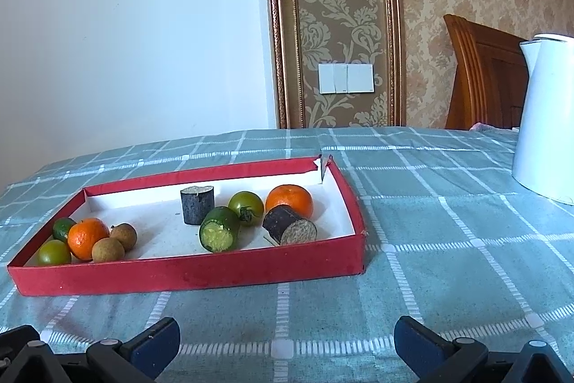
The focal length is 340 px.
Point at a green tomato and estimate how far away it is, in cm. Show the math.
Location: (244, 204)
Opposite edges: (237, 193), (259, 222)
Size in pixels = √((259 - 237)² + (222 - 193)²) = 36 px
Real size ≈ 3.6 cm
Depth = focal length · real size / size in pixels = 340 · 3.6 / 36 = 34.0 cm
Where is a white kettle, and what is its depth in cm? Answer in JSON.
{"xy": [563, 153], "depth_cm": 32.7}
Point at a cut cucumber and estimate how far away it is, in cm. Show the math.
Location: (219, 226)
Opposite edges: (200, 225), (238, 233)
Size in pixels = √((238 - 200)² + (233 - 225)²) = 39 px
Real size ≈ 3.3 cm
Depth = focal length · real size / size in pixels = 340 · 3.3 / 39 = 28.8 cm
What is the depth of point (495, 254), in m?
0.26
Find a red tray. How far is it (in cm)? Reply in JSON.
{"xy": [152, 195], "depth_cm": 39.3}
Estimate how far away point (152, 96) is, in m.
0.85
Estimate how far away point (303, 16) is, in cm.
77.1
